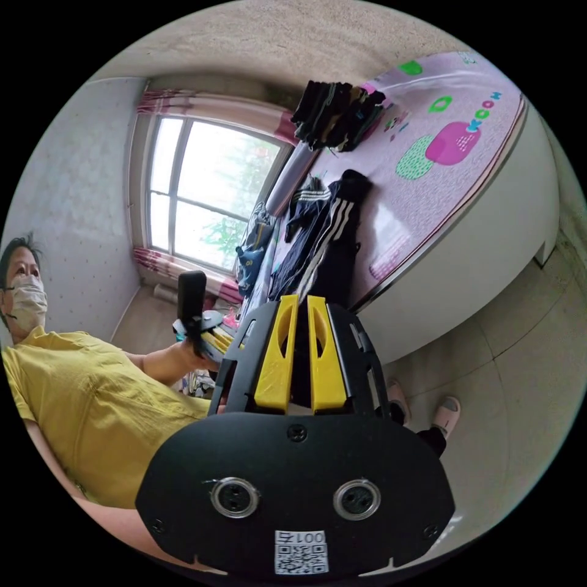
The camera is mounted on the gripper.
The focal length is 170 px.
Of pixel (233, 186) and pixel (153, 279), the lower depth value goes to pixel (233, 186).
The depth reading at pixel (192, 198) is 211 centimetres.
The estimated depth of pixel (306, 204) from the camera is 89 centimetres.
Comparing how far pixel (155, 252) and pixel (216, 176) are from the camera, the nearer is pixel (216, 176).
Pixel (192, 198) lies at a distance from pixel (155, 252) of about 140 centimetres.
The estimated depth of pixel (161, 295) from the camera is 315 centimetres.
